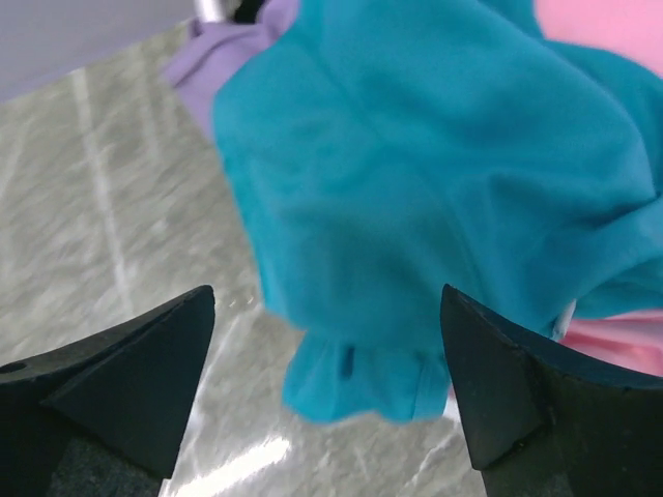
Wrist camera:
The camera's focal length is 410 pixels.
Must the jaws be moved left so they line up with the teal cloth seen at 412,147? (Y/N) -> N
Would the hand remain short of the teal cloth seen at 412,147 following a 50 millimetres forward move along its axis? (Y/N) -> Y
